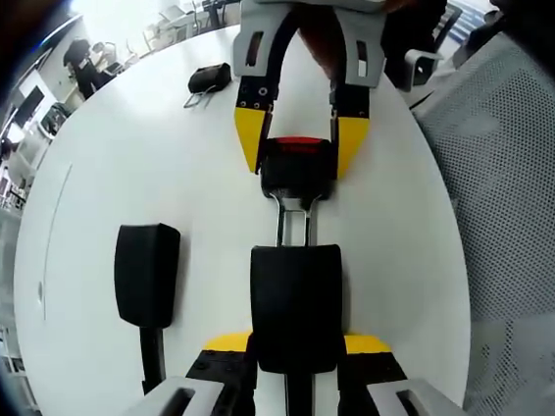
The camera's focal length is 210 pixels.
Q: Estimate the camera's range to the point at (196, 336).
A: About 0.116 metres
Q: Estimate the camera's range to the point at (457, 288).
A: About 0.105 metres
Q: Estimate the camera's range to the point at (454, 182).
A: About 0.147 metres
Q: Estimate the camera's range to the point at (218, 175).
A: About 0.165 metres
